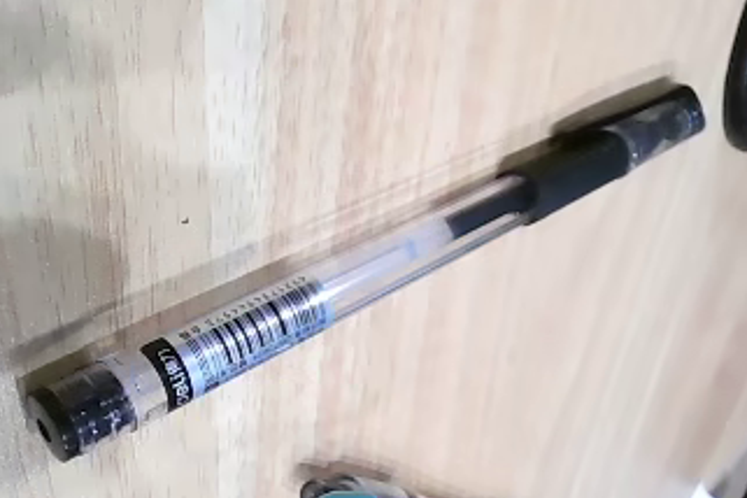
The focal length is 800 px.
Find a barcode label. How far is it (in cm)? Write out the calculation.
Pixel: (247, 331)
Endpoints: (226, 307), (254, 364)
Span in pixels = sqrt((254 - 226)^2 + (364 - 307)^2) = 64 px
Real span ≈ 1.2 cm
Distance from the camera = focal length * real span / span in pixels = 800 * 1.2 / 64 = 15.0 cm
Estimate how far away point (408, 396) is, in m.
0.227
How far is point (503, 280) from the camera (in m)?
0.235
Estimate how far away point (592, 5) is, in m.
0.208
